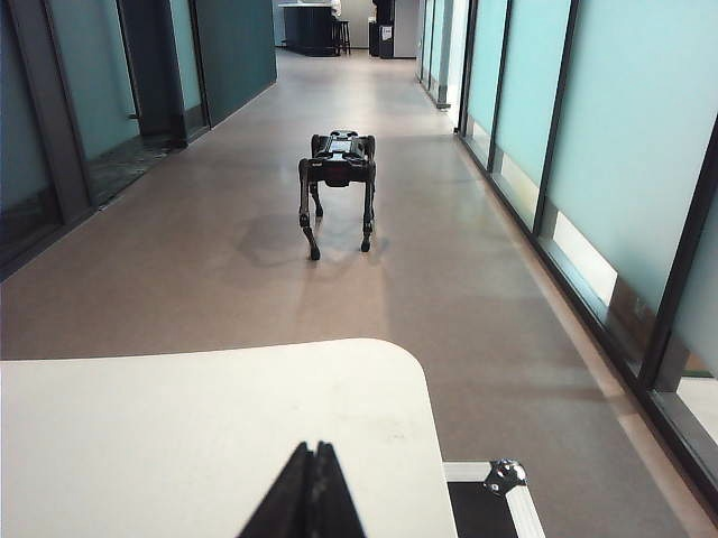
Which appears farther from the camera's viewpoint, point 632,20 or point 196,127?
point 196,127

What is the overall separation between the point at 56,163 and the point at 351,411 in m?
2.38

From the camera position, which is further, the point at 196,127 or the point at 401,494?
the point at 196,127

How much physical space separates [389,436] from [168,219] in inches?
95.82

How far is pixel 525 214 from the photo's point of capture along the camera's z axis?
246.8 cm

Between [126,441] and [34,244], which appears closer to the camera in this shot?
[126,441]

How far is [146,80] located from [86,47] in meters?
0.63

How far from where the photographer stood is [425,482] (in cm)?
29.8

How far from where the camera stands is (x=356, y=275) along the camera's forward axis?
6.693ft

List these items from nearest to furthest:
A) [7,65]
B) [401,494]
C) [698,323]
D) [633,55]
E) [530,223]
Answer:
[401,494] → [698,323] → [633,55] → [7,65] → [530,223]

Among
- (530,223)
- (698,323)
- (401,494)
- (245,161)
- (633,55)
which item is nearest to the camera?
(401,494)

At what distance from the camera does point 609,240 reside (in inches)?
63.13

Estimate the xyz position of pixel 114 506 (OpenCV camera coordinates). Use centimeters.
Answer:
(-13.7, 13.1, 28.1)

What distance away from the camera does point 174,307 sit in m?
1.81

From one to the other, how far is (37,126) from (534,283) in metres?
2.12

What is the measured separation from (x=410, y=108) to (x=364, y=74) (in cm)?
164.1

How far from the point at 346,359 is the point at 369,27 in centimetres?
723.7

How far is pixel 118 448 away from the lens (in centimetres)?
31.8

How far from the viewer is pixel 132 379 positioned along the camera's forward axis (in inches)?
14.93

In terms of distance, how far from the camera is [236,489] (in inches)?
11.50

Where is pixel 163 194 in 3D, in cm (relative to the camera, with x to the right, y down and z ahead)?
(-111.2, -40.1, 281.5)

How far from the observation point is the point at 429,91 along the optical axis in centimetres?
555.3

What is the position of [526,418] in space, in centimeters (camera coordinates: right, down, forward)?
(42.3, 39.7, 134.3)
